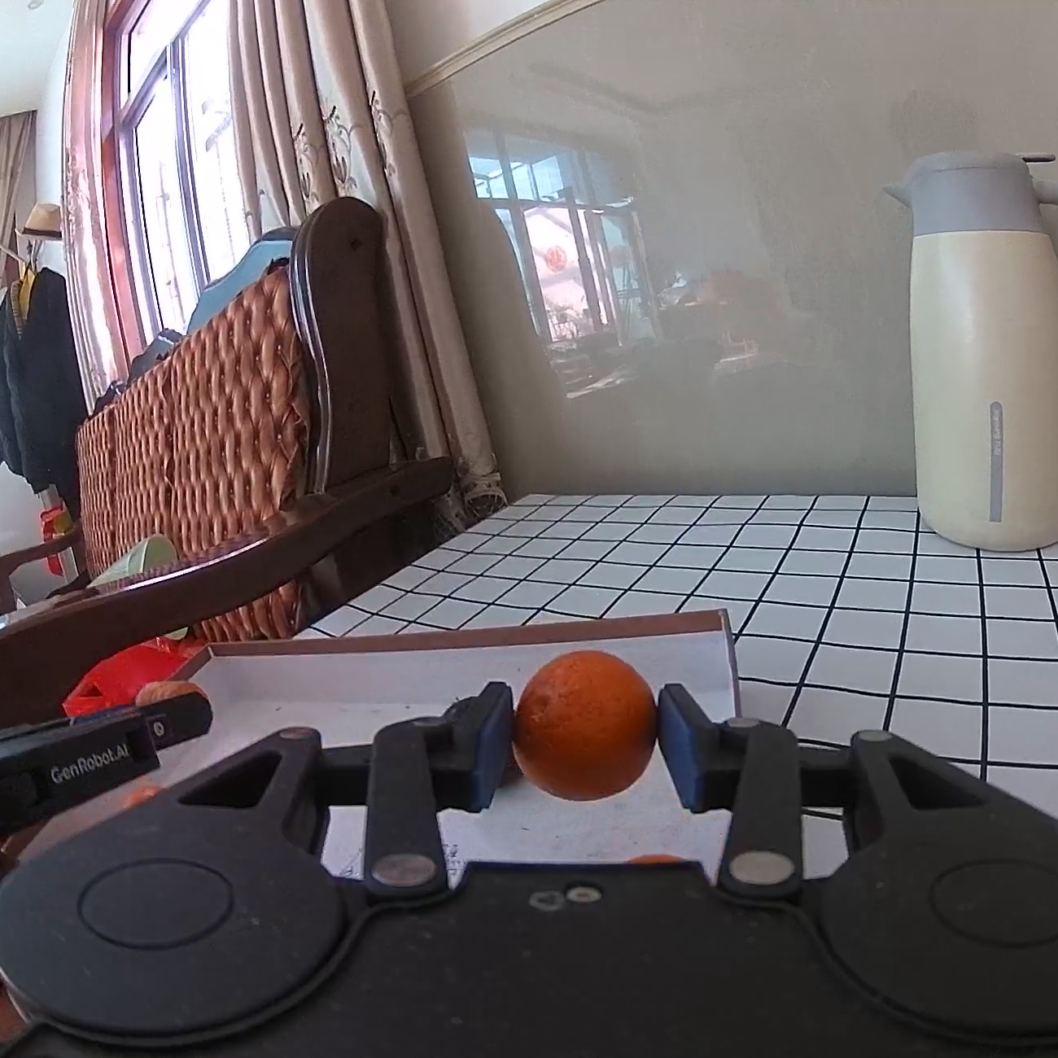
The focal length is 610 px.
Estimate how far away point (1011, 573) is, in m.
0.32
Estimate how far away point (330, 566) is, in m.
0.58
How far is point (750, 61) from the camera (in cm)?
39.6
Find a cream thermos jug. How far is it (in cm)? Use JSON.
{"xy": [993, 359], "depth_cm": 30.1}
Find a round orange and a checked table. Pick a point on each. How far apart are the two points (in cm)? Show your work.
Round orange: at (585, 725), depth ≈ 12.4 cm
Checked table: at (844, 586), depth ≈ 35.7 cm
Difference in the image plane ≈ 16.2 cm
Depth difference = 35.7 − 12.4 = 23.3 cm
Straight-line distance = √(difference in the image plane² + depth difference²) = √(16.2² + 23.3²) = 28.4 cm
